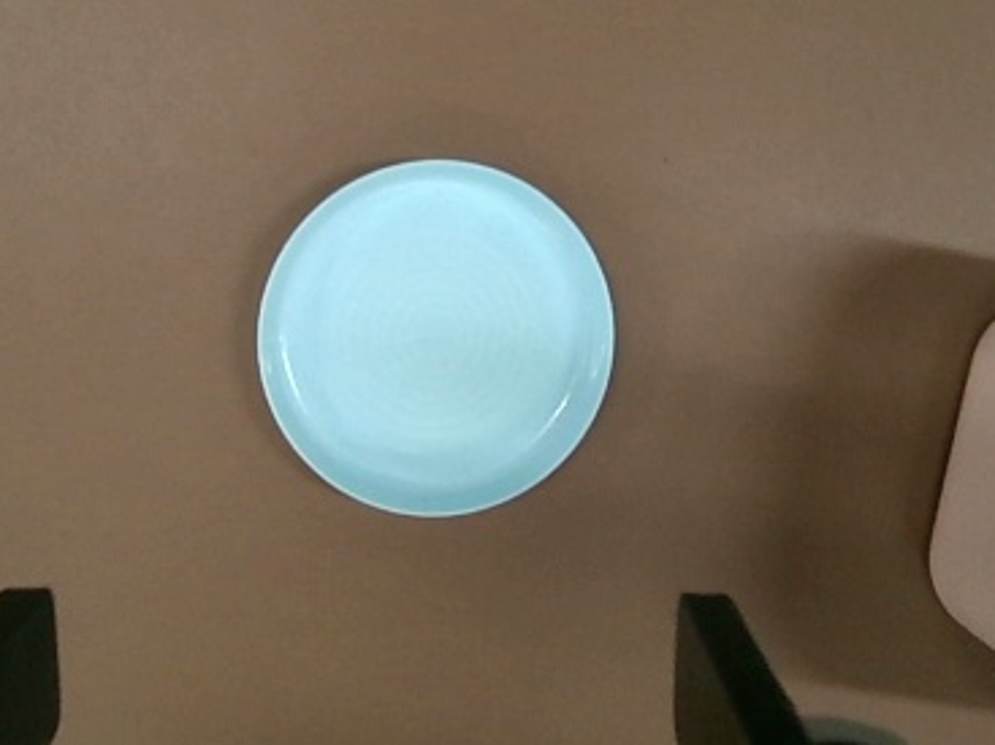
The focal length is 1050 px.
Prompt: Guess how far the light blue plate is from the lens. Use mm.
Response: 559 mm.

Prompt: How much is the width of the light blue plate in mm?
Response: The light blue plate: about 186 mm.

